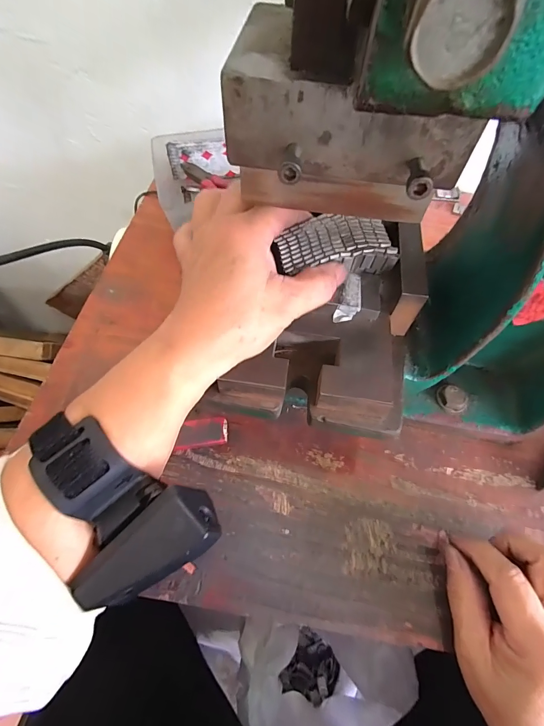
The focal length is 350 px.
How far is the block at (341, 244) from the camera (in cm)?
22.6
